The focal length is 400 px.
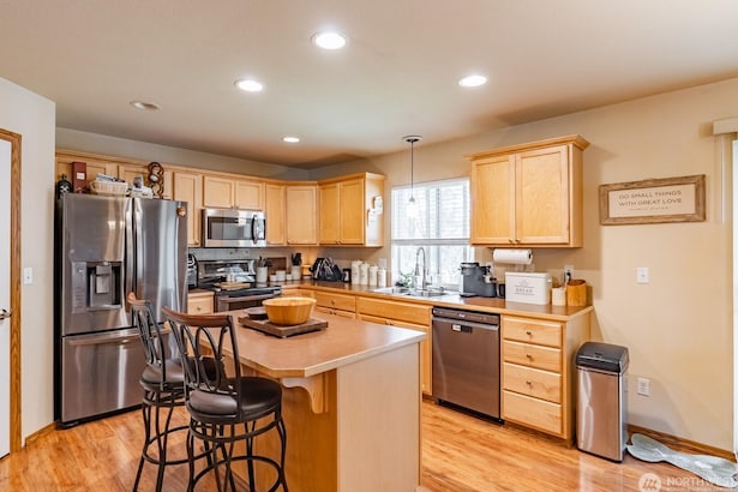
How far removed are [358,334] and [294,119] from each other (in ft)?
6.96

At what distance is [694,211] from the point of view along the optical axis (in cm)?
278

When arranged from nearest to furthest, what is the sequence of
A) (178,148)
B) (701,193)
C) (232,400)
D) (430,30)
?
(232,400) < (430,30) < (701,193) < (178,148)

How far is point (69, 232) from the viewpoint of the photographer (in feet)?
9.85

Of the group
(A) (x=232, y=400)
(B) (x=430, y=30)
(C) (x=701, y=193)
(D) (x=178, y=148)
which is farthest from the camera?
(D) (x=178, y=148)

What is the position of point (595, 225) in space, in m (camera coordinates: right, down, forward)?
(1.79, -0.17, 3.22)

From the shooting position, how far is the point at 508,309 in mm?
3084

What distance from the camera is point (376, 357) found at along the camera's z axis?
1928 millimetres

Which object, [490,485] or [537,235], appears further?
[537,235]

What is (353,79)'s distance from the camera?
104 inches

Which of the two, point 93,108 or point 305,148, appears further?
point 305,148

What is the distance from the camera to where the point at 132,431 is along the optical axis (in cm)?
298

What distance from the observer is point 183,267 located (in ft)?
12.0

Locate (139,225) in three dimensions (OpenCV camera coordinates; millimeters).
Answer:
(-1900, -174, 3333)

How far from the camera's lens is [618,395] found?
2575 millimetres

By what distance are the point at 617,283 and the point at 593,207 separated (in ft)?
2.04

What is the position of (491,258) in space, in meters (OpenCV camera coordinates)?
(1.17, 0.12, 3.87)

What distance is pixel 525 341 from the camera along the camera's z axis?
2.96m

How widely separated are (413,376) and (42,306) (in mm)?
2741

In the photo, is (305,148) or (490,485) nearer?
(490,485)

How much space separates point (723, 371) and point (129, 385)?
4344mm

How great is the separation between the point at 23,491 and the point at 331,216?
358 centimetres

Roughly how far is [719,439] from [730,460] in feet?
0.40
